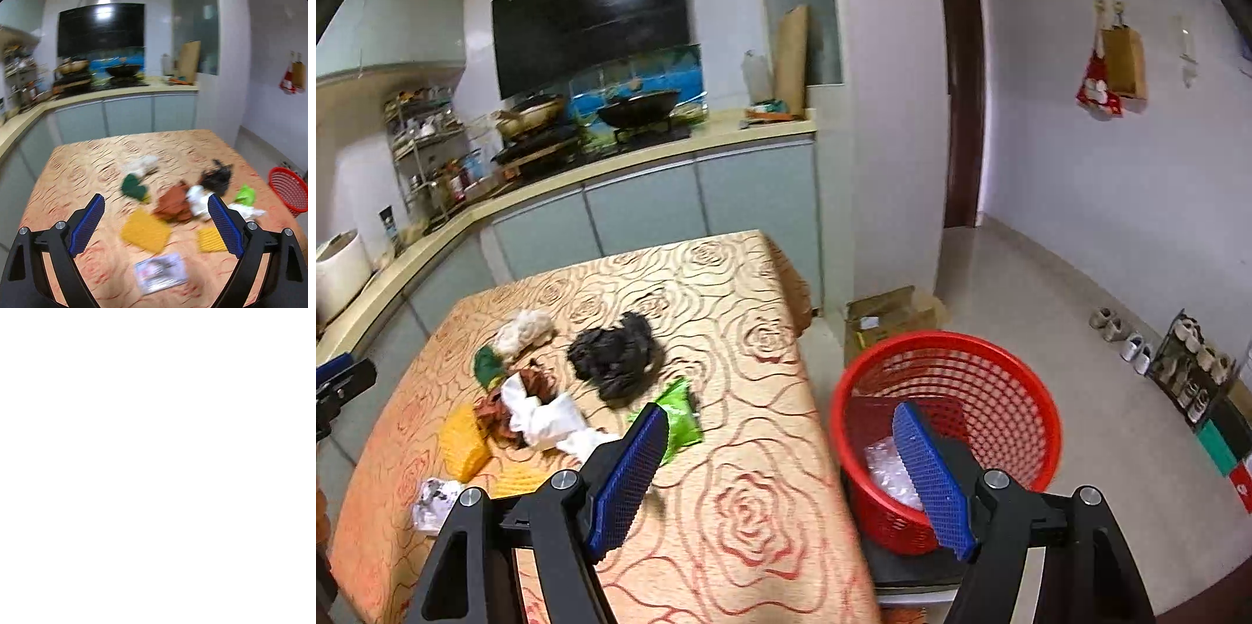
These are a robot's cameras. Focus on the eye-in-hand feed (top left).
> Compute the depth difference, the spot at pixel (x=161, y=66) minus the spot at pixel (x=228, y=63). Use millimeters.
644 millimeters
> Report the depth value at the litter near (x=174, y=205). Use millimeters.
239 millimeters
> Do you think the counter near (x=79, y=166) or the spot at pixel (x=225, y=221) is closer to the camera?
The spot at pixel (x=225, y=221)
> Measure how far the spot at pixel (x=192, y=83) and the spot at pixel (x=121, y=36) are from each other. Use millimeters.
836 millimeters
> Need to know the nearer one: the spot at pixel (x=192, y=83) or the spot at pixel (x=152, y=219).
The spot at pixel (x=152, y=219)
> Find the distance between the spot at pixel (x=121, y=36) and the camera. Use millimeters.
1041 millimeters
